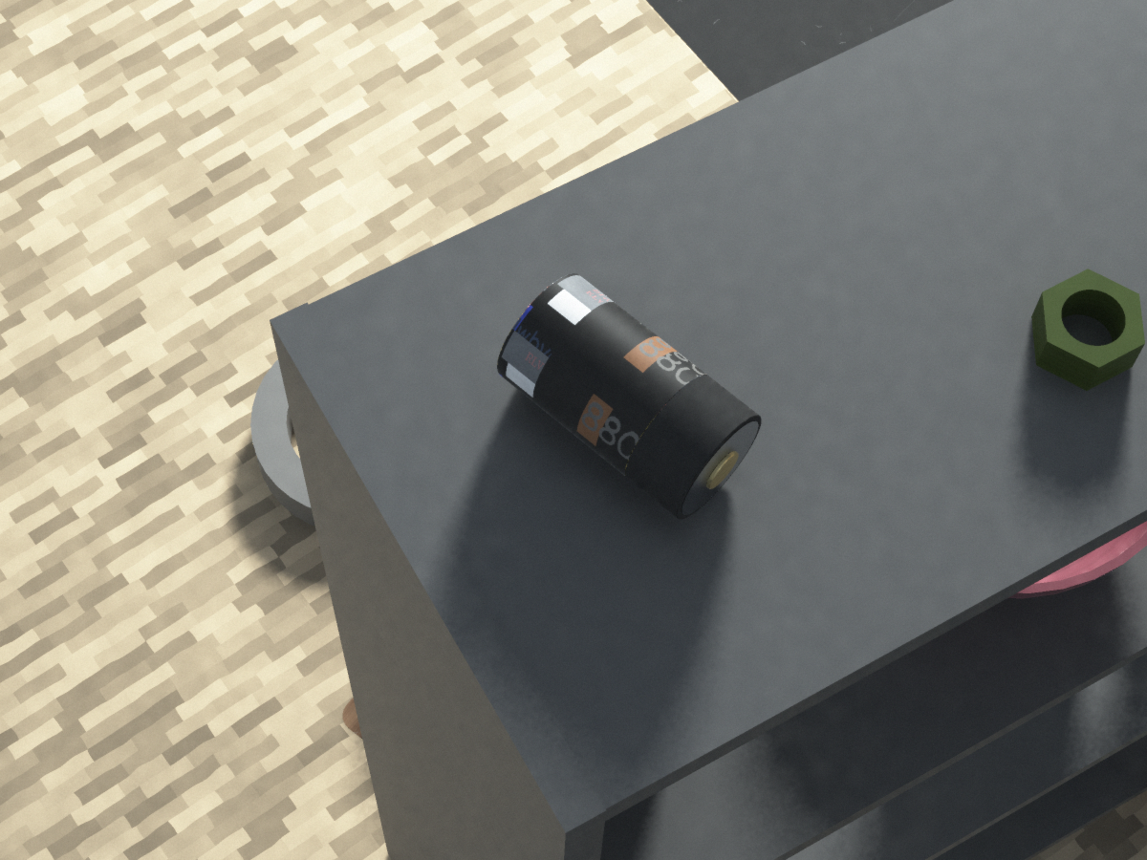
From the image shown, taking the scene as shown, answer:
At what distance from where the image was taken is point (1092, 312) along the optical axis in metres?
0.57

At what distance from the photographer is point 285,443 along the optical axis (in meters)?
1.13

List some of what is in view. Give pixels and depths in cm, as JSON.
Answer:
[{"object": "battery", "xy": [628, 395], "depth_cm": 52.5}]

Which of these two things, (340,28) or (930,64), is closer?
(930,64)

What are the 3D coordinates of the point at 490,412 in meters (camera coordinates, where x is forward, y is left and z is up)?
(0.557, 0.022, 0.005)

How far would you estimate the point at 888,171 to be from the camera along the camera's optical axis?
593 millimetres

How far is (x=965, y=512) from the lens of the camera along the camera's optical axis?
54.8 cm

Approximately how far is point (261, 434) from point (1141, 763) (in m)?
0.48

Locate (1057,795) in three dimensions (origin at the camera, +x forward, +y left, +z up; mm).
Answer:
(1064, -242, -182)

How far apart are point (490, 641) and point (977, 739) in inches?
9.45

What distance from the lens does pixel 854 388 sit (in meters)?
0.56

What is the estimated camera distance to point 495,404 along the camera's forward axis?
558 mm

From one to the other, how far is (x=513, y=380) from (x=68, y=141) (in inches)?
30.00

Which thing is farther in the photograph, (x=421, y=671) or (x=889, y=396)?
(x=421, y=671)

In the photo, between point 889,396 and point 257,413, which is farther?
point 257,413

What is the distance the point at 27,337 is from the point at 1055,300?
2.470 ft

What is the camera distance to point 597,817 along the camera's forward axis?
1.680 ft

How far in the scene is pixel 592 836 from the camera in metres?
0.53
